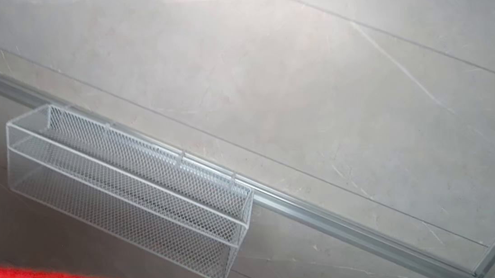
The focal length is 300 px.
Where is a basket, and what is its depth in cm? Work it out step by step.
Position in the image: (109, 190)
Edge pixels: (6, 130), (243, 237)
Apparent span = √((243 - 6)² + (237 - 130)²) = 260 px
Real span ≈ 43.3 cm
Distance = focal length · real span / apparent span = 300 · 43.3 / 260 = 50.0 cm
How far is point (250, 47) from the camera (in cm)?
51.3
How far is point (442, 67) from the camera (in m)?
0.471
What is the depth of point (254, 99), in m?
0.538
